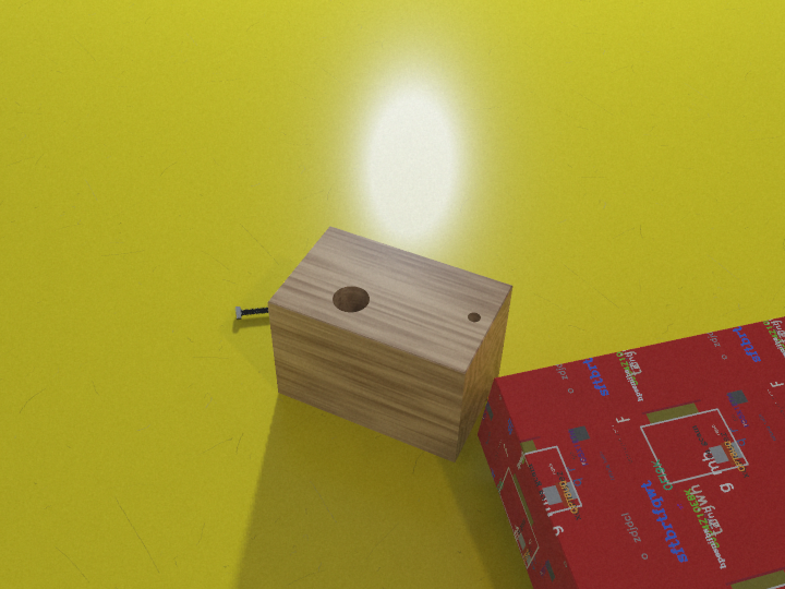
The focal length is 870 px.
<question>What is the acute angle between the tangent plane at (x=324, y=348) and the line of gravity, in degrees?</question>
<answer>0</answer>
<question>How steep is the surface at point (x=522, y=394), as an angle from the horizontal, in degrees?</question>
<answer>9</answer>
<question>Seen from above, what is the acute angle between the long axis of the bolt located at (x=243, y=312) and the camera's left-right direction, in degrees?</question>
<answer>9</answer>
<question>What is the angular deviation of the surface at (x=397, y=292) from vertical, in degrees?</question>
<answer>90</answer>
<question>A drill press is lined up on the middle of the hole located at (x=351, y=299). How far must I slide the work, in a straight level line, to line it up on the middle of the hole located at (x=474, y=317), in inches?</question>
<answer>2</answer>
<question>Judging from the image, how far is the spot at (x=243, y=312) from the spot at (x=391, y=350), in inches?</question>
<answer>5</answer>
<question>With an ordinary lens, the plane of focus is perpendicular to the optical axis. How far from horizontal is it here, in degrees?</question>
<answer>45</answer>
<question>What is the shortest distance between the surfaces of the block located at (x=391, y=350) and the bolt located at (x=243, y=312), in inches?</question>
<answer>1</answer>
